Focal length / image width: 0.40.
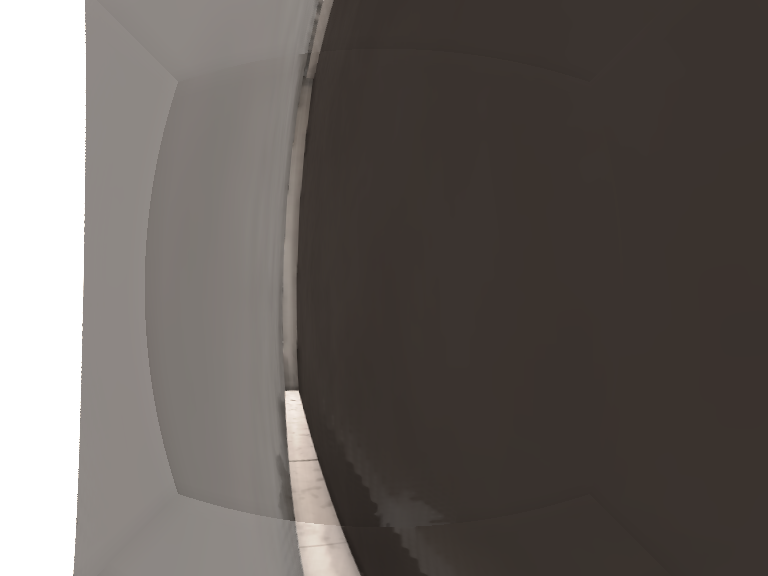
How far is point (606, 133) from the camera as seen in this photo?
0.227 ft

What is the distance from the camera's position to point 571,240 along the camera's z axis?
88mm

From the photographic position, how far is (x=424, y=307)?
0.196 metres

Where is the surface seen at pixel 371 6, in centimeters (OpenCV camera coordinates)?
(-2.1, -48.4, 36.5)

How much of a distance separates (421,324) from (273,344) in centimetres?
18.5

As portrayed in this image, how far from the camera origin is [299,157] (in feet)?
7.306

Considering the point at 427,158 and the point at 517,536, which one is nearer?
the point at 517,536

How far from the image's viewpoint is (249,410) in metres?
0.084

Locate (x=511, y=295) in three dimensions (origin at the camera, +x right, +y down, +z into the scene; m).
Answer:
(0.053, 0.003, 0.118)

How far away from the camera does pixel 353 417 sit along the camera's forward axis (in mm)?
386

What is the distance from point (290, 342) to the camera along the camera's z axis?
2040 mm

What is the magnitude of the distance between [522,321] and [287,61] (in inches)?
7.56

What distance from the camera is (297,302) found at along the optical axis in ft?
6.423

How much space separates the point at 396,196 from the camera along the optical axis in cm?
24.7

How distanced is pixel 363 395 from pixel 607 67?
0.351 meters

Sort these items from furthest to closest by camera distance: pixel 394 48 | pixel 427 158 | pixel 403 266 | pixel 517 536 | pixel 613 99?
pixel 394 48 > pixel 403 266 > pixel 427 158 > pixel 517 536 > pixel 613 99

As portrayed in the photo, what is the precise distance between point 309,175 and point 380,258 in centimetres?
122.5

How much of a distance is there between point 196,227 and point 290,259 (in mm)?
2187

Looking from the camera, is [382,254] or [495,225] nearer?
[495,225]

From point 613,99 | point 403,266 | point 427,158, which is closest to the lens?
point 613,99

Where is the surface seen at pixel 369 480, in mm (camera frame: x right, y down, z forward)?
(-17, 228, 311)

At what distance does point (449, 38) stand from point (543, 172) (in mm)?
137

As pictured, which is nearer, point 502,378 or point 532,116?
point 532,116
